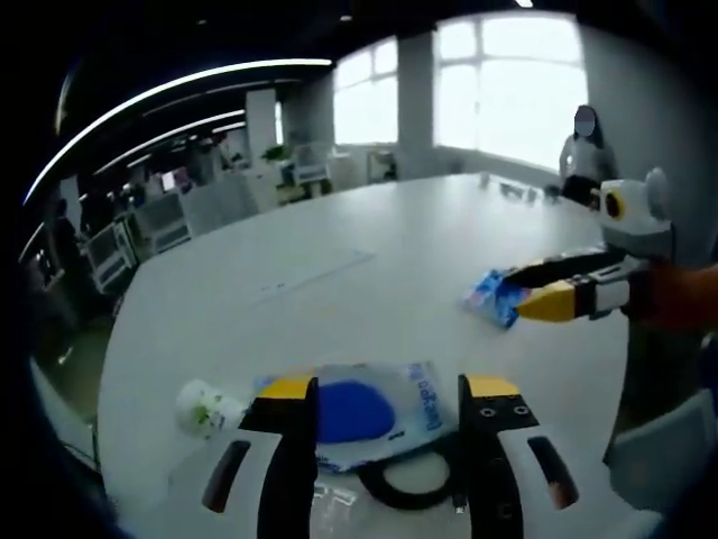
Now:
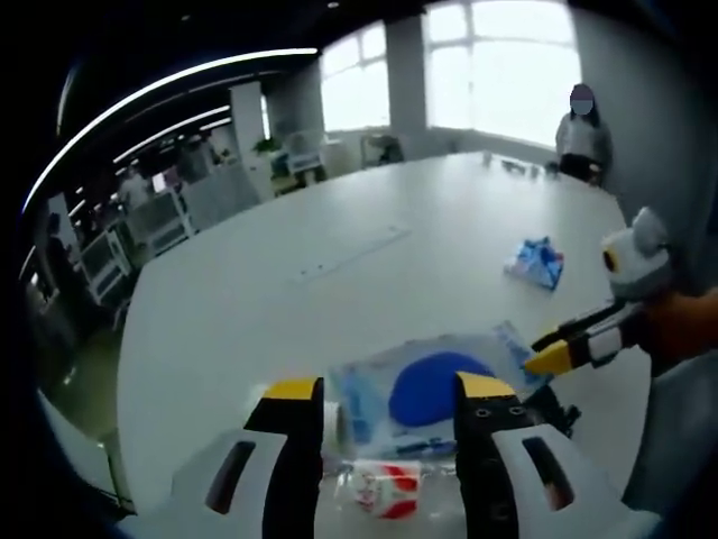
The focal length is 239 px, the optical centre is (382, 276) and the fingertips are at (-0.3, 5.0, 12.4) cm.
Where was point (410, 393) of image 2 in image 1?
[323, 413]
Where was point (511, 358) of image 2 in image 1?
[419, 398]
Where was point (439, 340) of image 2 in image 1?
[353, 369]
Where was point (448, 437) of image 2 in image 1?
[340, 460]
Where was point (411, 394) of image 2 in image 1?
[324, 414]
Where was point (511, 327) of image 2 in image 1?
[430, 366]
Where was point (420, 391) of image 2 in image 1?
[332, 412]
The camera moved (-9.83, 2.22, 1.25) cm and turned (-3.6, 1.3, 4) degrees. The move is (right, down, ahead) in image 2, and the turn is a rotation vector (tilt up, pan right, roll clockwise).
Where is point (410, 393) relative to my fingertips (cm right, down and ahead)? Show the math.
Same point in image 1: (323, 413)
Lens distortion: too large to triangulate
Depth by eye ≈ 21.9 cm
Right of the camera ≈ 2.8 cm
Down from the camera ≈ 11.7 cm
From the fingertips = (right, down, depth) - fingertips = (2.8, 11.7, 21.9) - (-0.3, 5.0, 12.4) = (3.1, 6.7, 9.5) cm
Would closing now pinch that exact spot? no
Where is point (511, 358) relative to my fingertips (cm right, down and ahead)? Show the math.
Same point in image 1: (419, 398)
Lens distortion: too large to triangulate
Depth by eye ≈ 22.1 cm
Right of the camera ≈ 14.0 cm
Down from the camera ≈ 8.9 cm
From the fingertips = (right, down, depth) - fingertips = (14.0, 8.9, 22.1) - (-0.3, 5.0, 12.4) = (14.3, 3.9, 9.7) cm
Would closing now pinch that exact spot? no
